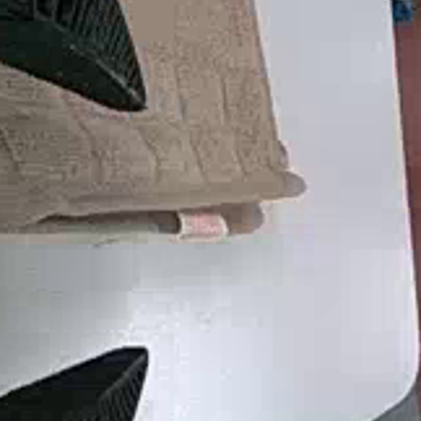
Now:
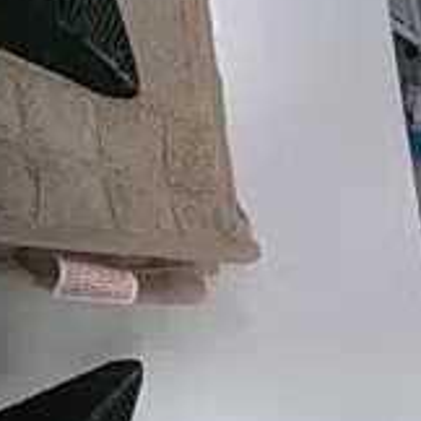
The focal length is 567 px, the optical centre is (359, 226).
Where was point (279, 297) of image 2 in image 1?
[274, 23]
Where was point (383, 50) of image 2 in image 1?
out of view
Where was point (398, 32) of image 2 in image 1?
out of view
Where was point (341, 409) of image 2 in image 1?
[322, 132]
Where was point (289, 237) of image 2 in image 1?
out of view
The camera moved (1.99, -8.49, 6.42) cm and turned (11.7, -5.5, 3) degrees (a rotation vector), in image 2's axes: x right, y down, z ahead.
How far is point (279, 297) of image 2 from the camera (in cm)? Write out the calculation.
In image 1: (274, 23)
Lens distortion: small
Without the rotation = (274, 23) rotated by (-11.7, 5.5, -3) degrees = (325, 151)
Shift in y = 151 − 297 = -146 px
Pixels from centre = 151 − 226 = -75 px
Depth = (focal length × move down − pixels from centre × move ahead) / shift = (567 × (-8.49) − (-75) × 6.42) / (-146) = (-4813.83 − (-481.5)) / (-146) = -4332.33 / (-146) = 29.7 cm
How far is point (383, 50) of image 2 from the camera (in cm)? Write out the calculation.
In image 1: out of view, so can't triangulate
Estimated depth ≈ 42.3 cm
